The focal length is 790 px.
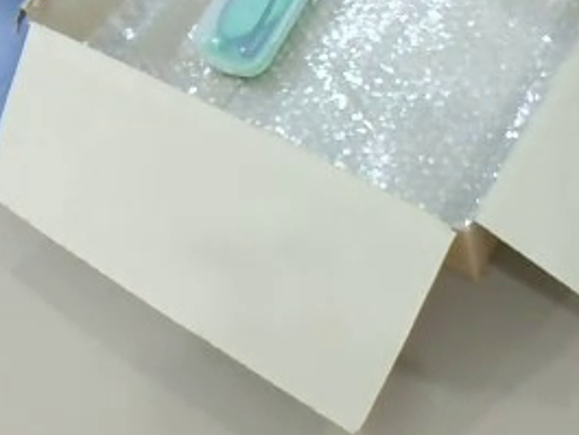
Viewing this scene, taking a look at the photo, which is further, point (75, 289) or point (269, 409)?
point (75, 289)

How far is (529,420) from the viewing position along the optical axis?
454 mm

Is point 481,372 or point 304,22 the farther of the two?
point 304,22

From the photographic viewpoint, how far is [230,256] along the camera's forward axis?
1.528ft

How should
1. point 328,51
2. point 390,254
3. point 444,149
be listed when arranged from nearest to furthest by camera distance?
point 390,254 < point 444,149 < point 328,51

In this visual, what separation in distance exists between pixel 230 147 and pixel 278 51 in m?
0.137

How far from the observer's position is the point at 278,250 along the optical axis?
45.1 centimetres

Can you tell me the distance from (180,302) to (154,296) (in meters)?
0.020

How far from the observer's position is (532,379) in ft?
1.517

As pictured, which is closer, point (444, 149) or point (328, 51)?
point (444, 149)

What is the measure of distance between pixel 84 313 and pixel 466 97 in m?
0.312

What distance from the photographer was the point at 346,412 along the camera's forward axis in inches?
17.00

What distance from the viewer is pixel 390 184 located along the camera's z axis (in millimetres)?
521

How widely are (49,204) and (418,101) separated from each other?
26.5 cm

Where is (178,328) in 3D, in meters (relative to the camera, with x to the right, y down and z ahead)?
(-0.077, 0.076, 0.539)

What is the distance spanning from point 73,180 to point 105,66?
0.079 meters

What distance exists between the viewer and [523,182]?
1.297ft

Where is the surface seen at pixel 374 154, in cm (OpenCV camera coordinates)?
(5.7, -4.3, 53.3)

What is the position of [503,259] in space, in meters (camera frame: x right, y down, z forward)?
(0.137, 0.026, 0.493)

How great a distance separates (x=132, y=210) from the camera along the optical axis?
1.637 ft

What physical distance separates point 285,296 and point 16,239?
26.7 cm

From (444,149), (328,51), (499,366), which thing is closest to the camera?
(499,366)

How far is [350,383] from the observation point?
16.96 inches
